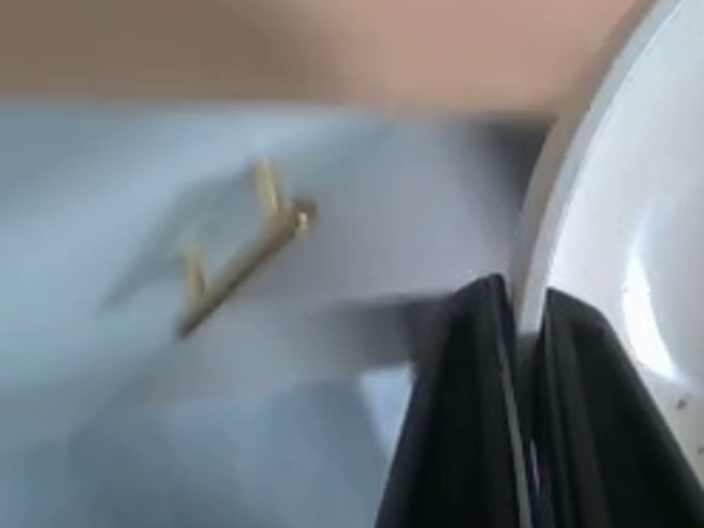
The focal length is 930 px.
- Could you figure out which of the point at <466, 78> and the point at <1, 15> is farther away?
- The point at <466, 78>.
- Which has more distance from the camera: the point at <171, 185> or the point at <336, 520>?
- The point at <336, 520>.
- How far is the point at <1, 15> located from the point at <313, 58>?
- 75 millimetres.
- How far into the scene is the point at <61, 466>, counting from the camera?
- 928 millimetres.
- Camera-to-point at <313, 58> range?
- 247 millimetres.
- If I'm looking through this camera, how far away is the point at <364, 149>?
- 337 millimetres.
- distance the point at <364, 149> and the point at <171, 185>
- 68 millimetres.
